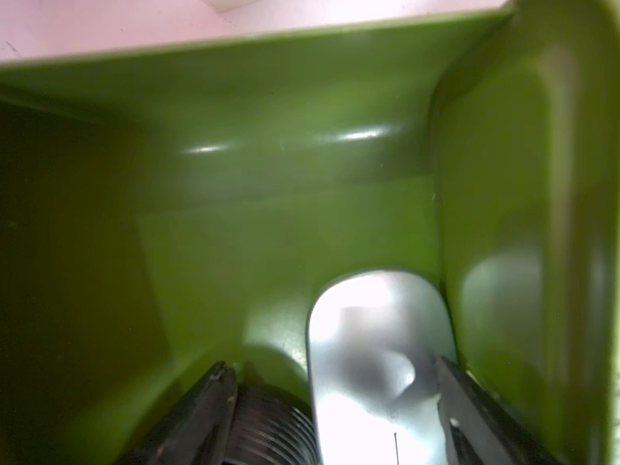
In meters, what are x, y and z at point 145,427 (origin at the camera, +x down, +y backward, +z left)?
(0.082, -0.130, 0.074)

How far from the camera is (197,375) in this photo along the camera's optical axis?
136 mm

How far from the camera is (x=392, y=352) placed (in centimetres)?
10.8

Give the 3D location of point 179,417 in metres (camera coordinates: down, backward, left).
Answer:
(0.044, -0.073, 0.033)

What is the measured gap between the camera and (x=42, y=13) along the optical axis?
0.26 m

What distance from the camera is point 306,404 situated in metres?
0.13

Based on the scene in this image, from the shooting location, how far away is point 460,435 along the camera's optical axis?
0.263 feet

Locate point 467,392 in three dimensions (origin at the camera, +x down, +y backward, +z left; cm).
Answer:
(4.3, -7.4, -4.5)

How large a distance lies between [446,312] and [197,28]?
28.6 cm

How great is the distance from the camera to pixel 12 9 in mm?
268

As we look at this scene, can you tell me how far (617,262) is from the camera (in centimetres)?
5.4

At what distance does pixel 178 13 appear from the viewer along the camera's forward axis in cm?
24.2

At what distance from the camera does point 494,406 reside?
0.225 feet
